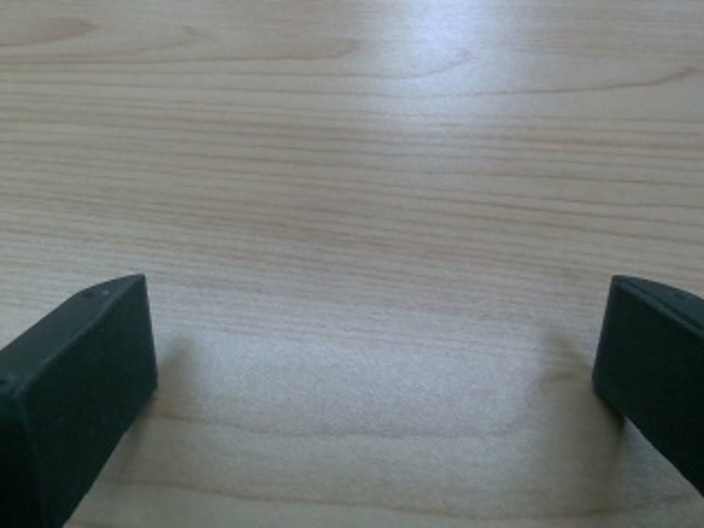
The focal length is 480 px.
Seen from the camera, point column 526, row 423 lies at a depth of 9cm.
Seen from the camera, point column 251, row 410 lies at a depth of 9cm.
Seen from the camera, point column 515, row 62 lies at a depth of 14cm.
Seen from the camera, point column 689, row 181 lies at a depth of 12cm.
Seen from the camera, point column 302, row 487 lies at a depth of 9cm.
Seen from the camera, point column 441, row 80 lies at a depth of 14cm.
